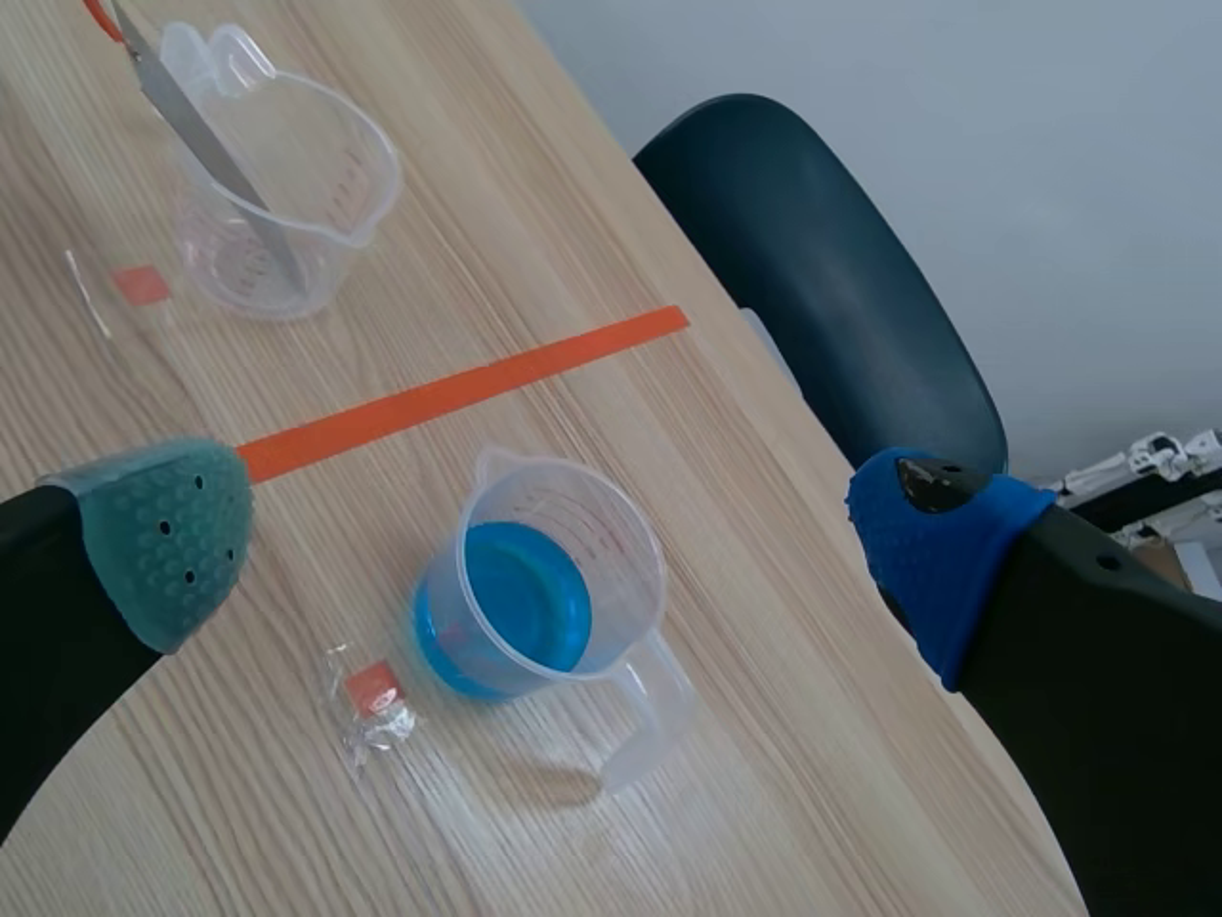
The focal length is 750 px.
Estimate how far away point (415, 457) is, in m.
0.38
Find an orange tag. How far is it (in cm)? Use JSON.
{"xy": [371, 688], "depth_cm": 32.1}
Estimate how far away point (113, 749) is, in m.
0.27
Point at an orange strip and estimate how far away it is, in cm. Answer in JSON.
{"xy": [325, 438], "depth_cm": 36.1}
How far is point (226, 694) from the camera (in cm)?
29.1
